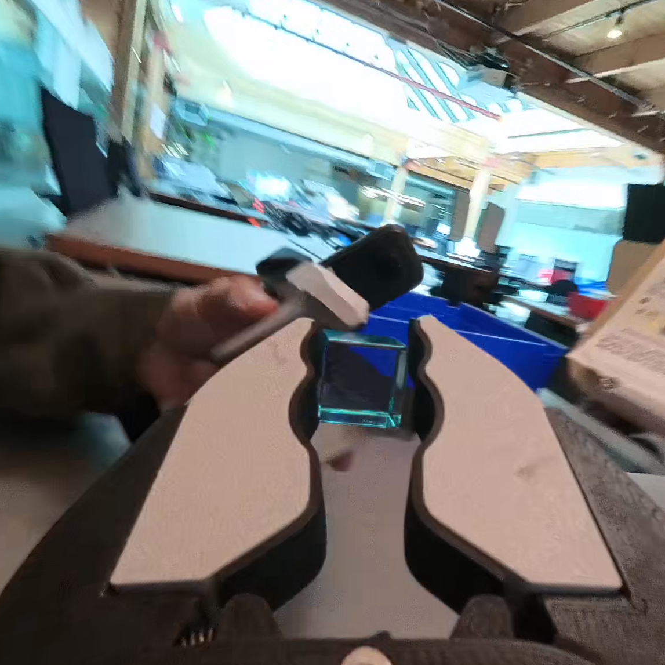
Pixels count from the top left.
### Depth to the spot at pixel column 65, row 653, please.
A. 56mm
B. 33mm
A

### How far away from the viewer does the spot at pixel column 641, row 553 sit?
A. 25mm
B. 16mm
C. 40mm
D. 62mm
D

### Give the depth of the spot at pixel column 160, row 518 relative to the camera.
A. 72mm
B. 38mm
A

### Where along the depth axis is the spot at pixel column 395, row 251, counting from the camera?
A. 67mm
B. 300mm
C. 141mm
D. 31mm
B

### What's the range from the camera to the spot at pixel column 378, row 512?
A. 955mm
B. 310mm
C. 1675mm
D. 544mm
B

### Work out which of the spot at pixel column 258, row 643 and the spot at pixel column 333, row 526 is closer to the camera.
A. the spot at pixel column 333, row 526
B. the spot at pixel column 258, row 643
B

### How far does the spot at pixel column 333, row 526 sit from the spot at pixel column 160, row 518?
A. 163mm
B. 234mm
B

